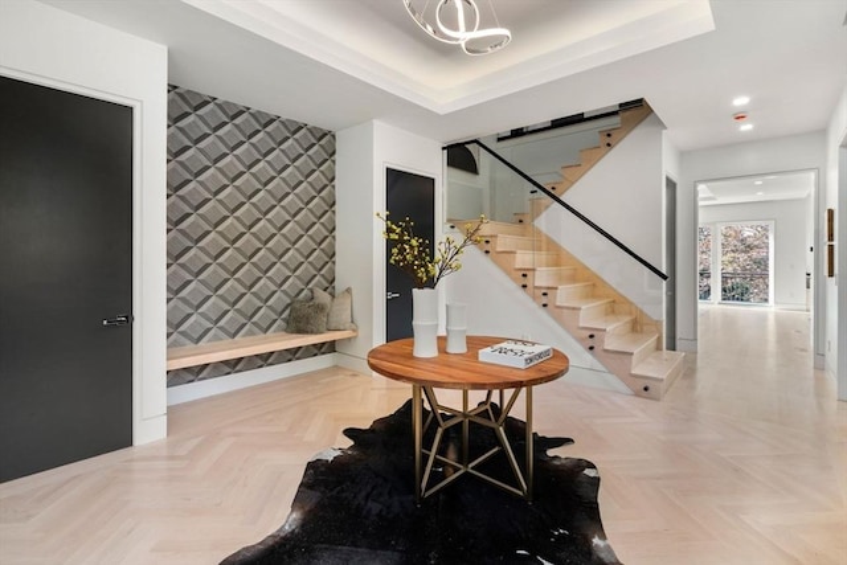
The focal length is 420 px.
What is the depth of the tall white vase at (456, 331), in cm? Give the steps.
Edges: (456, 302), (456, 354)
Real size: about 29.3 cm
Size in pixels = 354 - 302 = 52 px
Depth = focal length * real size / size in pixels = 420 * 29.3 / 52 = 236.7 cm
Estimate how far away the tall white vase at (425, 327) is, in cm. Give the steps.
Edges: (425, 288), (425, 358)
Real size: about 38.1 cm
Size in pixels = 358 - 288 = 70 px
Depth = focal length * real size / size in pixels = 420 * 38.1 / 70 = 228.6 cm
